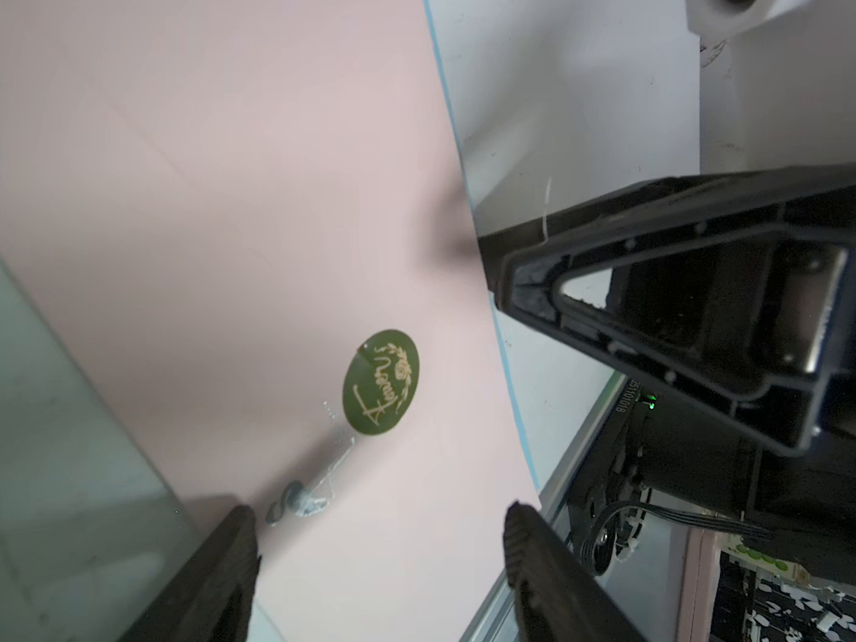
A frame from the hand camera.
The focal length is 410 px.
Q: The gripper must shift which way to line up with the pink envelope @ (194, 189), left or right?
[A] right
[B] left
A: B
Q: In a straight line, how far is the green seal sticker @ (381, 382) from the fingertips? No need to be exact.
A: 4 cm
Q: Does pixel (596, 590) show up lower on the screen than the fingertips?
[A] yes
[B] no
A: A
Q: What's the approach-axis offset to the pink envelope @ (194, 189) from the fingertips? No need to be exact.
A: 2 cm
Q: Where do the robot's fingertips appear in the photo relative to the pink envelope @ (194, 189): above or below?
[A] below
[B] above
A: A
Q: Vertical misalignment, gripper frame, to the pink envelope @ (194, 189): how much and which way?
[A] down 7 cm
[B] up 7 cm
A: B
